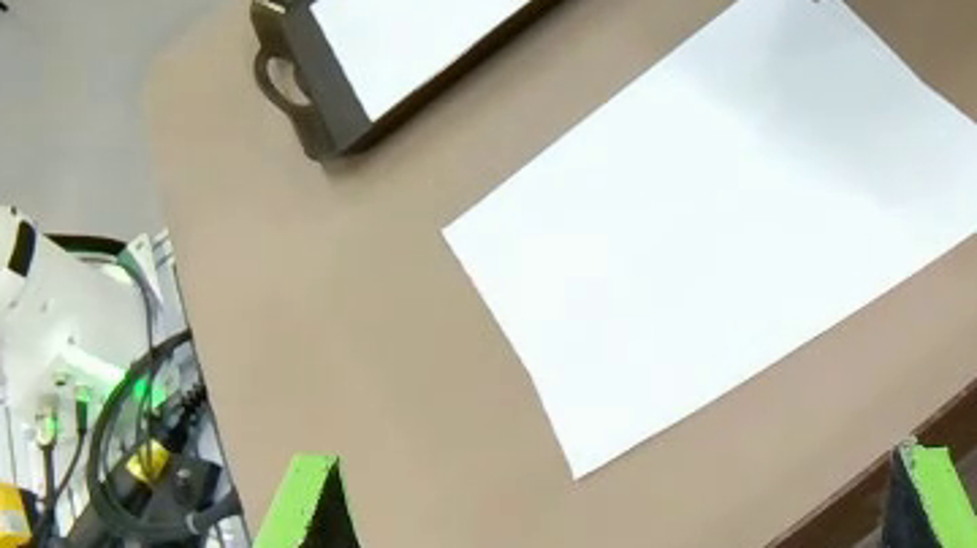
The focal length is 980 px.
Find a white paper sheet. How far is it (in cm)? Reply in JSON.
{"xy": [755, 188], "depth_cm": 58.7}
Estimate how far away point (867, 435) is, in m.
0.476
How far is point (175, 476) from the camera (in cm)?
81.4
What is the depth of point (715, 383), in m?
0.527
